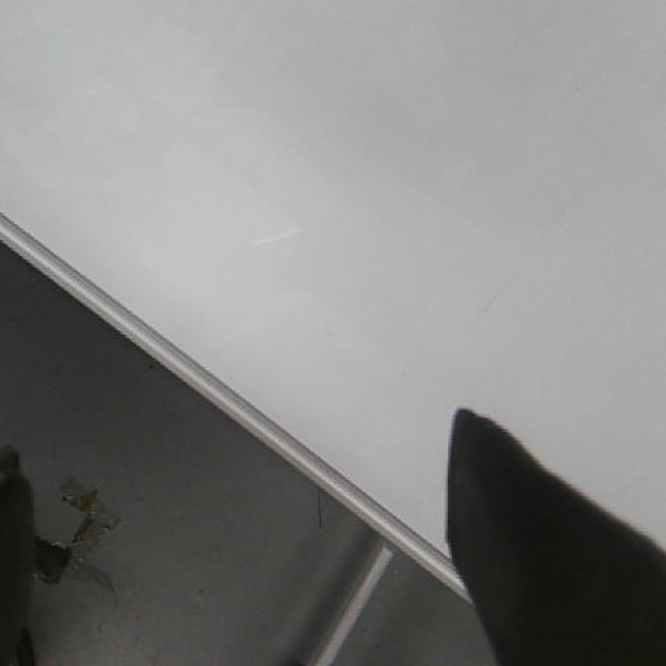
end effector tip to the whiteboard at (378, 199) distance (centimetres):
24.8
